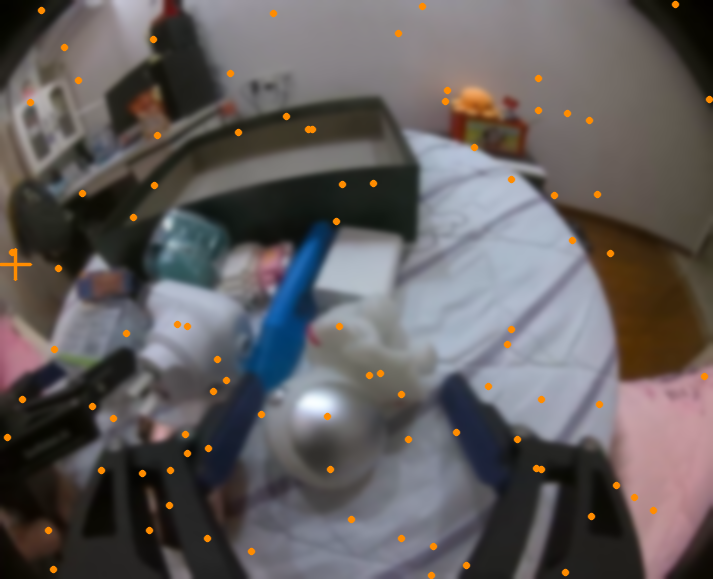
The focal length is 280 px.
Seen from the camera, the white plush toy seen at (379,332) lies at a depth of 9.2 cm.
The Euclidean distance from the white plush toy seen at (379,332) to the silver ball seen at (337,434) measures 3.7 cm.
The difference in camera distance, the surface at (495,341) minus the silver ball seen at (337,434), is 4.6 cm.
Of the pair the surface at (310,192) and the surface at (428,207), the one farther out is the surface at (428,207).
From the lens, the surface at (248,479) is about 10.0 cm away.
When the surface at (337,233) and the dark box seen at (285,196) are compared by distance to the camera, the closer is the dark box seen at (285,196).
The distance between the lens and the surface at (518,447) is 6.1 cm.
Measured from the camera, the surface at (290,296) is 13.7 cm away.
